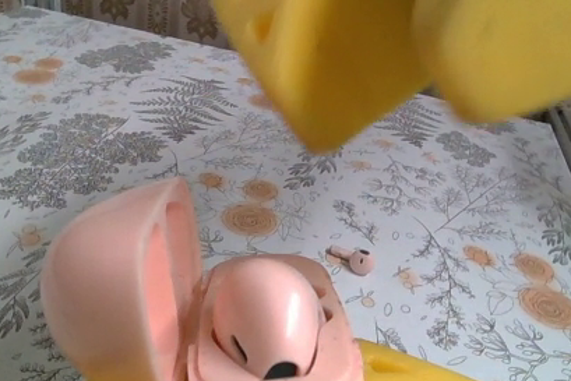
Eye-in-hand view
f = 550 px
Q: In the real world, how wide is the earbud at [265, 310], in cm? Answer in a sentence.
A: The earbud at [265, 310] is roughly 1.3 cm across.
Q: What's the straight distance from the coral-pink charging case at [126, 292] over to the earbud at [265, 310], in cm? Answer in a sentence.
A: The straight-line distance between the coral-pink charging case at [126, 292] and the earbud at [265, 310] is 1.5 cm.
